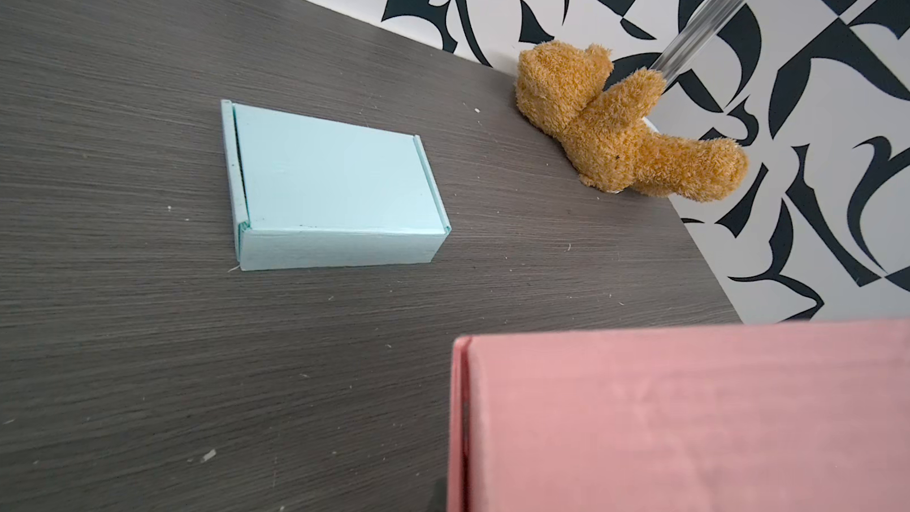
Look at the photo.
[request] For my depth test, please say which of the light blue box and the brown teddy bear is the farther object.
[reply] the brown teddy bear
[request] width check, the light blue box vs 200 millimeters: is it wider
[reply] no
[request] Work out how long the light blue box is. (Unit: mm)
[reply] approx. 153 millimeters
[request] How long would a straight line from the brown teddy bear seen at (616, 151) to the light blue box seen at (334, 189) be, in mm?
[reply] approx. 378 millimeters
